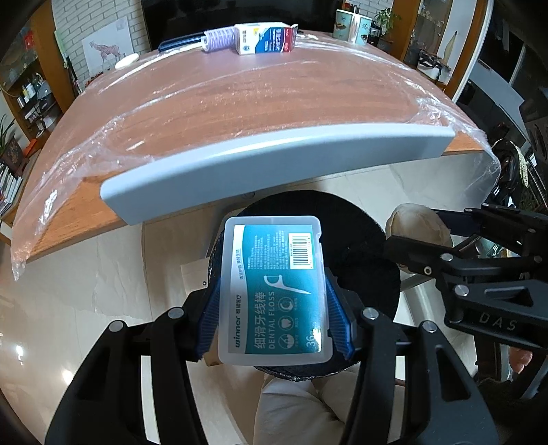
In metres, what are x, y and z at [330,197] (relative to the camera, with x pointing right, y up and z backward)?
(0.079, 0.035, -0.276)

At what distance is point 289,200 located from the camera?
279 millimetres

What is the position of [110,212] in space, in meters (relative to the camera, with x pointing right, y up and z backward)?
(-0.111, 0.008, -0.112)

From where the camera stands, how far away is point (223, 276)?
3.96 inches

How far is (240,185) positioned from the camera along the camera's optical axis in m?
0.124

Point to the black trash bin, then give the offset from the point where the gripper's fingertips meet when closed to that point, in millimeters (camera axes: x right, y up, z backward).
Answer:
(370,246), offset (134, 3, -132)

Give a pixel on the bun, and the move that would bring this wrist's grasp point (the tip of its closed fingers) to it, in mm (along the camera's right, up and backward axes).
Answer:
(418, 228), offset (95, 32, 18)

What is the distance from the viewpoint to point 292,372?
17.9 centimetres

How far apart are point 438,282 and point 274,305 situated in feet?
0.284

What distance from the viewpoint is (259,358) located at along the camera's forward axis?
0.265 ft

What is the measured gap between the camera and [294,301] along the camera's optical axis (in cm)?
9.4

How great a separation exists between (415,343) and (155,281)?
975mm

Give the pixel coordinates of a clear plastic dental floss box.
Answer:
(274,291)

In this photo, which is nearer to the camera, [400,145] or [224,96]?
[400,145]

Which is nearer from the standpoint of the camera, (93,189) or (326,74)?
(93,189)

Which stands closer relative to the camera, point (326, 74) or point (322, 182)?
point (326, 74)

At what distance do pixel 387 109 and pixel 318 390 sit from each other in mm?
646

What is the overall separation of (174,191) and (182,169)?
0.016 metres

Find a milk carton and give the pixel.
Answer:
(265, 38)

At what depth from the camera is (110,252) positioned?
828 mm

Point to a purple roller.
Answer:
(219,38)

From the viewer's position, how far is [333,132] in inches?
4.43
